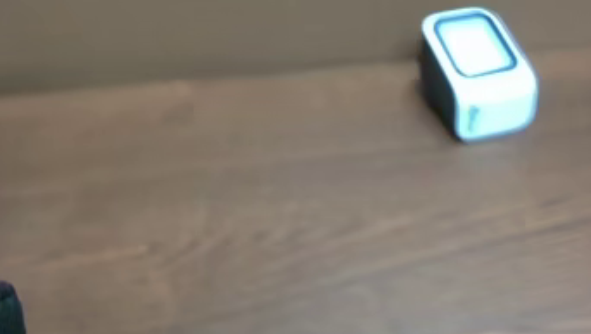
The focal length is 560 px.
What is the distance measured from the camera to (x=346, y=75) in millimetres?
679

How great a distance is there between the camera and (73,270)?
48.1cm

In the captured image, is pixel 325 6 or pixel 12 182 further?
pixel 325 6

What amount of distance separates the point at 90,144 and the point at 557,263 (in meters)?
0.47

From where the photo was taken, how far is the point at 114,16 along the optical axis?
2.100 ft

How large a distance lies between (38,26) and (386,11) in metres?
0.41

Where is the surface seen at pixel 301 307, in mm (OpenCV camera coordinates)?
(5, 108, 447)

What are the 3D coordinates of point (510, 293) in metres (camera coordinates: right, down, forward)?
(0.170, 0.099, 0.448)

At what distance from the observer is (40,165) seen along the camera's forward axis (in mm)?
580

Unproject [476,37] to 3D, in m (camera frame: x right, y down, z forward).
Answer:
(0.192, -0.138, 0.582)

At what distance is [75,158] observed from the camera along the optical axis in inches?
23.01

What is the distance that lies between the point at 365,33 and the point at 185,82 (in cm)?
22.7

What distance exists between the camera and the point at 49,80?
68.8cm

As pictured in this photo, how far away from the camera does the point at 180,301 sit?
17.93 inches

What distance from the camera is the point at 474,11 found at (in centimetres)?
59.9

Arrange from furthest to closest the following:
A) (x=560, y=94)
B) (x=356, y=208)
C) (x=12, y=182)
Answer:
(x=560, y=94) → (x=12, y=182) → (x=356, y=208)

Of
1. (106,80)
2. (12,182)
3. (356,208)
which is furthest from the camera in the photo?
(106,80)

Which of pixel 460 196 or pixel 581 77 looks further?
pixel 581 77

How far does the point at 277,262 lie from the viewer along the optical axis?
480mm

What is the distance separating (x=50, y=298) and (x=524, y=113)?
0.48 m

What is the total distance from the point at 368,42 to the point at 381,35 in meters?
0.02

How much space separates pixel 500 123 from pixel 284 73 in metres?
0.26

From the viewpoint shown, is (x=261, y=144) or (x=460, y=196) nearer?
(x=460, y=196)
